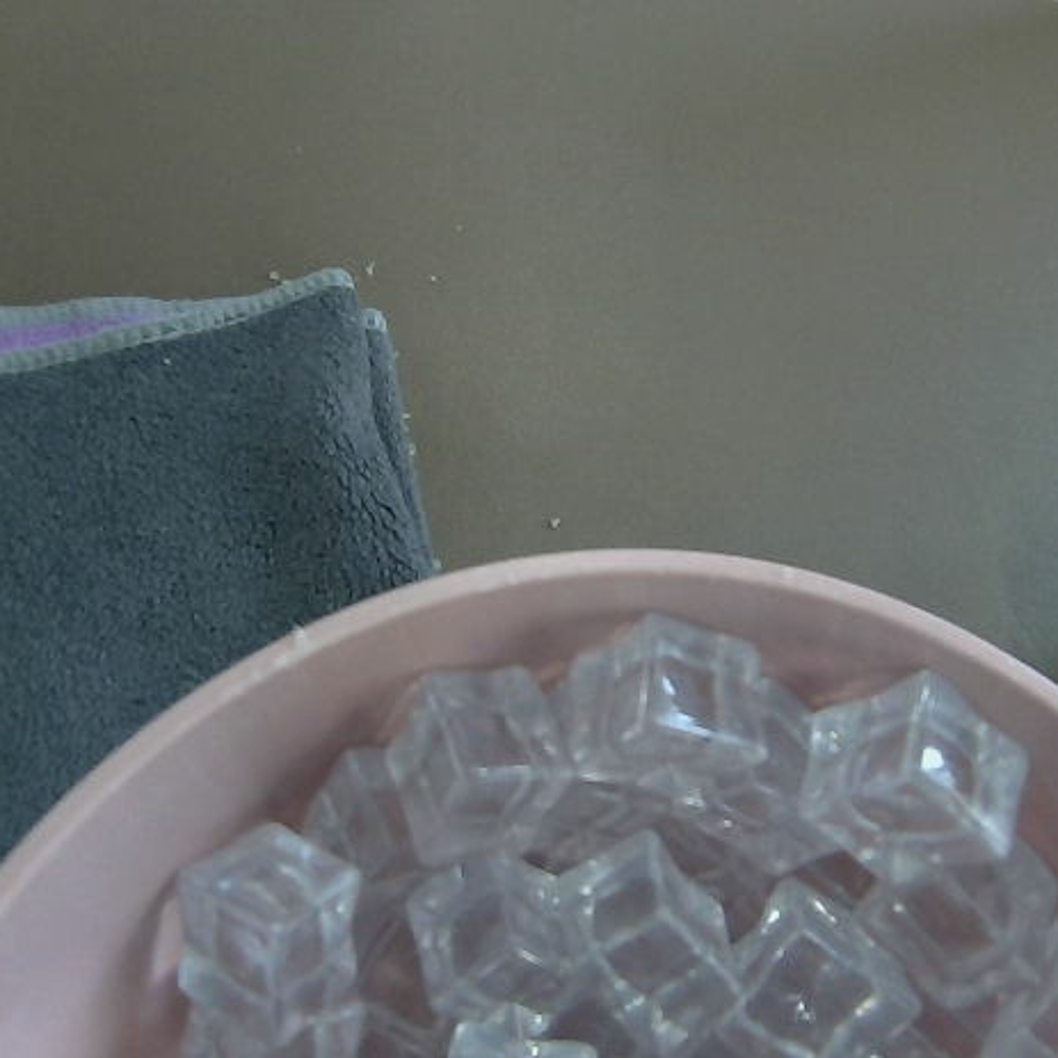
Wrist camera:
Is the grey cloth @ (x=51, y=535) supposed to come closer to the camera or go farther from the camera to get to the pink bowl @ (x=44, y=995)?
closer
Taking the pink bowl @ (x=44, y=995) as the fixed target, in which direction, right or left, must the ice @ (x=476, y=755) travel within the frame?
left
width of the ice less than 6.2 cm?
yes
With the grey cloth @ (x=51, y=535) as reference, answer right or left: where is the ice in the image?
right
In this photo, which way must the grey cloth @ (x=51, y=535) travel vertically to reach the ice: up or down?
down
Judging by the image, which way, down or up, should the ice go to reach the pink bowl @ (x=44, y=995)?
down
